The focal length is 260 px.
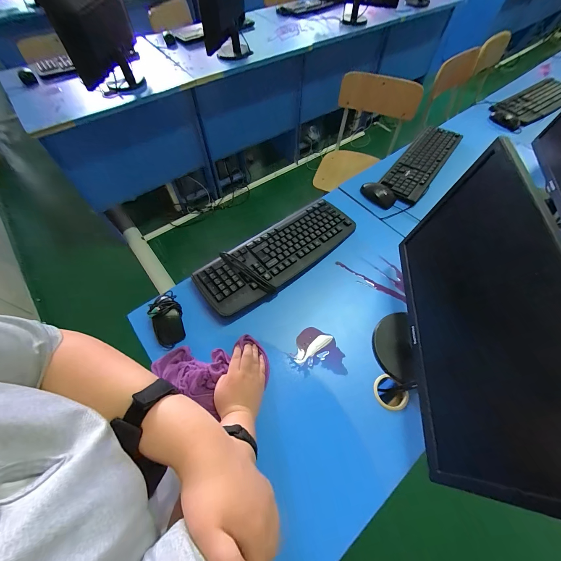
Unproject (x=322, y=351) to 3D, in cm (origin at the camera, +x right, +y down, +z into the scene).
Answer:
(9.2, 15.5, 56.7)

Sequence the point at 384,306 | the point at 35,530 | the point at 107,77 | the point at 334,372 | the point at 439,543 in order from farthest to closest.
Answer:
the point at 439,543, the point at 107,77, the point at 384,306, the point at 334,372, the point at 35,530

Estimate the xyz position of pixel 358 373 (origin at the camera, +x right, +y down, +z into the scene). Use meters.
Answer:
(0.166, 0.197, 0.551)

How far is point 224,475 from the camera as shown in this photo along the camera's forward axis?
24.1 centimetres

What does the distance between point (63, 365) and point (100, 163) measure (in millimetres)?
1299

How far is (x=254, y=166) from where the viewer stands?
70.00 inches

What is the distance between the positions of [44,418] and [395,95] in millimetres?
1509

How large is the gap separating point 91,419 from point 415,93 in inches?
60.32

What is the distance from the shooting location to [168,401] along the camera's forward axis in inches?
10.91

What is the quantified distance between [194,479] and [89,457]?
0.089m

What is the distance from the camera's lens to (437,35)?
6.443 feet

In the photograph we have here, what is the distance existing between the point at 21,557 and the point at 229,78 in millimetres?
1625

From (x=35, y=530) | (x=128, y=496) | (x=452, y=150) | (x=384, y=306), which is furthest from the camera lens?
(x=452, y=150)

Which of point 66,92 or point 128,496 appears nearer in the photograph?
point 128,496

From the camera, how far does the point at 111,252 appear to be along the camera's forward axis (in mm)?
1829

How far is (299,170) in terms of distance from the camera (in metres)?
2.001

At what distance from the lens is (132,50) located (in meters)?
1.289

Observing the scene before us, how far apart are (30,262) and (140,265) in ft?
2.407

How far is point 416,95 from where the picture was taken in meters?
1.162

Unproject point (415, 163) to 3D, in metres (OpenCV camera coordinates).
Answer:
(0.449, -0.388, 0.861)

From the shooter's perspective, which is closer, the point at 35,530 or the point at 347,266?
the point at 35,530

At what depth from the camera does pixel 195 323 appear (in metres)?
0.594
